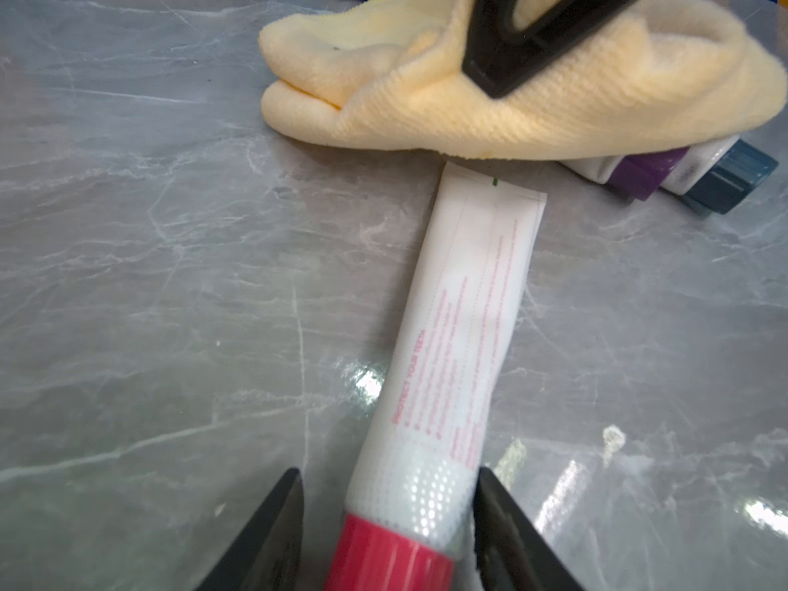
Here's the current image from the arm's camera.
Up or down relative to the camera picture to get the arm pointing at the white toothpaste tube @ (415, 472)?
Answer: That's a move up.
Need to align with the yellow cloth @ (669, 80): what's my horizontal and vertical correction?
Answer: I'd say 7.3 cm right and 9.5 cm up.
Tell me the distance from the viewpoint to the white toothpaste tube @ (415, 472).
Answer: About 8.4 cm from the camera.
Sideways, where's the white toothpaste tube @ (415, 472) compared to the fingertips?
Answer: Roughly 0.6 cm right for the white toothpaste tube @ (415, 472).
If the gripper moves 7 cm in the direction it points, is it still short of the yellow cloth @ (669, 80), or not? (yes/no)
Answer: No
